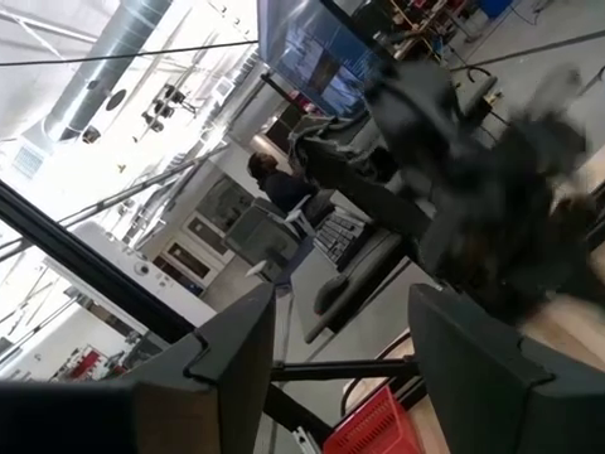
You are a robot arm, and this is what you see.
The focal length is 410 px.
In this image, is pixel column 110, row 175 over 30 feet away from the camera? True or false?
false
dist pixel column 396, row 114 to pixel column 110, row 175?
about 14.8 feet
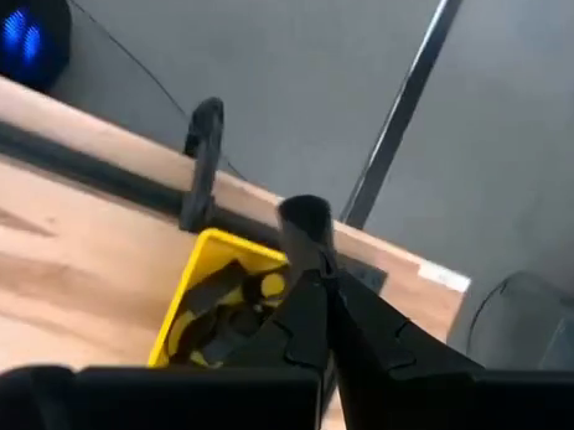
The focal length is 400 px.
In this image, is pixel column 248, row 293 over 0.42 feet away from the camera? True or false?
true
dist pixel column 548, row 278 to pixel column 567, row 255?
about 0.4 feet
